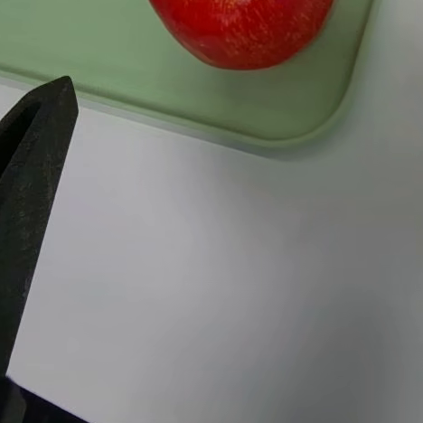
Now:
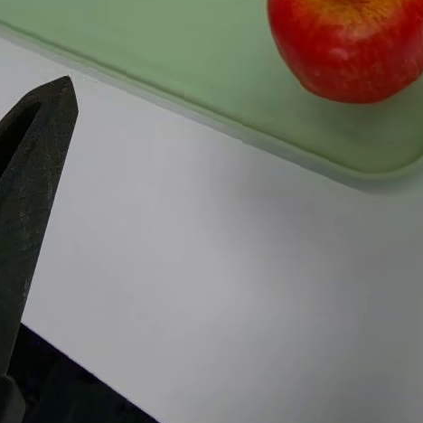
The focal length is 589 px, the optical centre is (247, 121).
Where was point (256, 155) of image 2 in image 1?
[168, 139]
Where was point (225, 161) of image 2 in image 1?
[138, 149]
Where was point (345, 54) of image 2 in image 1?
[226, 19]
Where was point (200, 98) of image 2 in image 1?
[104, 87]
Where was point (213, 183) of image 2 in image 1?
[129, 174]
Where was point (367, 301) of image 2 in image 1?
[299, 273]
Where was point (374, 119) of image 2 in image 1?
[283, 82]
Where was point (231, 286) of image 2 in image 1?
[161, 279]
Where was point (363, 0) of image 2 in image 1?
out of view
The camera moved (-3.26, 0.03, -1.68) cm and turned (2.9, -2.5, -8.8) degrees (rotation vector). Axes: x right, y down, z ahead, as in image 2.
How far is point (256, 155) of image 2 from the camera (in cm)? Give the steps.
In image 1: (168, 139)
Lens distortion: small
Corrected for the turn = (168, 139) rotated by (-2.9, 2.5, 8.8) degrees = (190, 158)
Disparity in x = 190 − 256 = -66 px
Pixels from centre = 190 − 247 = -57 px
Depth = (focal length × move right − pixels from centre × move ahead) ÷ disparity = (589 × (-3.26) − (-57) × (-1.68)) ÷ (-66) = (-1920.14 − 95.76) ÷ (-66) = -2015.9 ÷ (-66) = 30.5 cm
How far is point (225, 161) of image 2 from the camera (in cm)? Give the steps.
In image 1: (138, 149)
Lens distortion: small
Corrected for the turn = (138, 149) rotated by (-2.9, 2.5, 8.8) degrees = (159, 164)
Disparity in x = 159 − 225 = -66 px
Pixels from centre = 159 − 247 = -88 px
Depth = (focal length × move right − pixels from centre × move ahead) ÷ disparity = (589 × (-3.26) − (-88) × (-1.68)) ÷ (-66) = (-1920.14 − 147.84) ÷ (-66) = -2067.98 ÷ (-66) = 31.3 cm
